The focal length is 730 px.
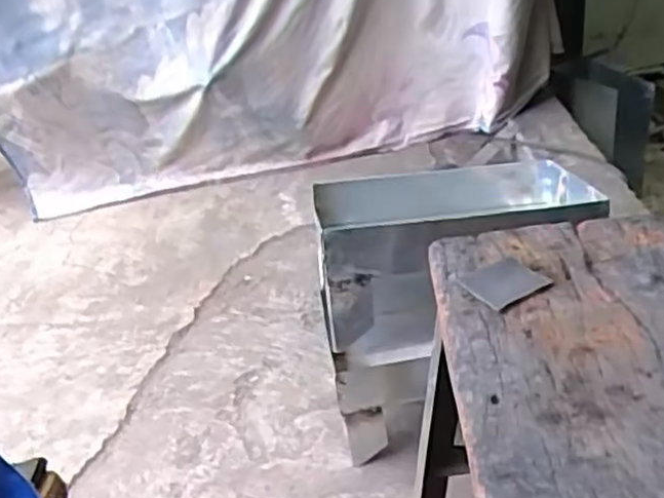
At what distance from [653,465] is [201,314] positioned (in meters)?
1.031

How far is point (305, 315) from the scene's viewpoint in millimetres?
1353

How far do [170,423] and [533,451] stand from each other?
780 millimetres

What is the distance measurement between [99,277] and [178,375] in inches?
15.98

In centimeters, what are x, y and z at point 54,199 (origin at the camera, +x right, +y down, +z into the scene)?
(-70.3, -12.5, 185.7)

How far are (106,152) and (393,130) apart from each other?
28.34 inches

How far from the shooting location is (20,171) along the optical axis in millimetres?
1846

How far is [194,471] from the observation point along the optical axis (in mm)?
1075

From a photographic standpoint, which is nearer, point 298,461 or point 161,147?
point 298,461

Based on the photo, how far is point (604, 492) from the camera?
18.47 inches

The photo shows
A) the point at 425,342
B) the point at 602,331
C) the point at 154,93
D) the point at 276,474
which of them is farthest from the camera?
the point at 154,93

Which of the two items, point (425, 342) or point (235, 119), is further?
point (235, 119)

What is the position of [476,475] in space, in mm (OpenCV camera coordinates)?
(99, 156, 498)

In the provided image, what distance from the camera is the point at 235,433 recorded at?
1.128m

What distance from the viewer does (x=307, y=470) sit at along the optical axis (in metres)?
1.039

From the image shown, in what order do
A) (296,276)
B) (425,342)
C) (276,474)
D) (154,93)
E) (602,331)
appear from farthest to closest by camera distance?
(154,93) → (296,276) → (425,342) → (276,474) → (602,331)

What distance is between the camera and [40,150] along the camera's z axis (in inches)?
70.89

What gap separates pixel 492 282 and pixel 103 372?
0.871 metres

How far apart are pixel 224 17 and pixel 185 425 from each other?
854 mm

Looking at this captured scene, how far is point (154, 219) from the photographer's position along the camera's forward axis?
1732 mm

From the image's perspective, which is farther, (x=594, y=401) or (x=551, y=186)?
(x=551, y=186)

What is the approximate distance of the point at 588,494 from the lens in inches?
18.48

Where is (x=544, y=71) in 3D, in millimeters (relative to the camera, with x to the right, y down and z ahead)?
(477, -399, 1626)
